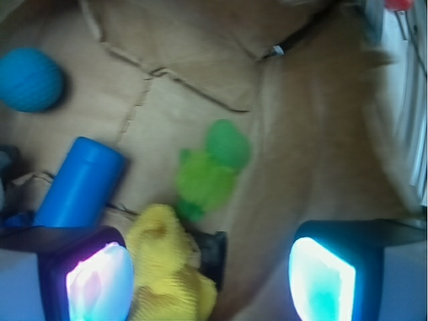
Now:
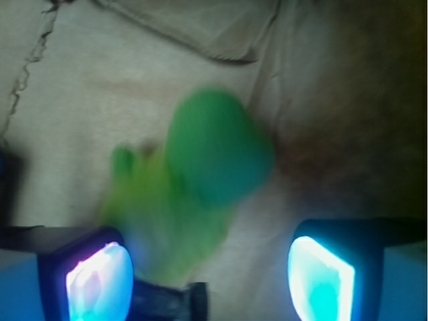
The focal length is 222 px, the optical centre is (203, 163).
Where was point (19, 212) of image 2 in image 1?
[124, 189]
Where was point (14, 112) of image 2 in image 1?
[126, 131]
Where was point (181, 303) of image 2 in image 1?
[214, 241]
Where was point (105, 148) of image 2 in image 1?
[175, 153]
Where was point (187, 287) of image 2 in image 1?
[216, 233]
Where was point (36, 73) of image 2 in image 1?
[140, 111]
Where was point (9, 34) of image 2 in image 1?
[122, 88]
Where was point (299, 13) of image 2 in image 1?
[271, 89]
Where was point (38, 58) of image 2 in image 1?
[141, 104]
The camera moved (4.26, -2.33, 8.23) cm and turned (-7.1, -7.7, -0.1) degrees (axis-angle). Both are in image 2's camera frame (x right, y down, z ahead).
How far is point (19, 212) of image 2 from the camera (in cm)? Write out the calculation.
In image 1: (124, 189)
Lens distortion: too large to triangulate
Estimated depth ≈ 9.0 cm
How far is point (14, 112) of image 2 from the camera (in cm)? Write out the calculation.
In image 1: (126, 131)
Lens distortion: too large to triangulate
Estimated depth ≈ 8.6 cm
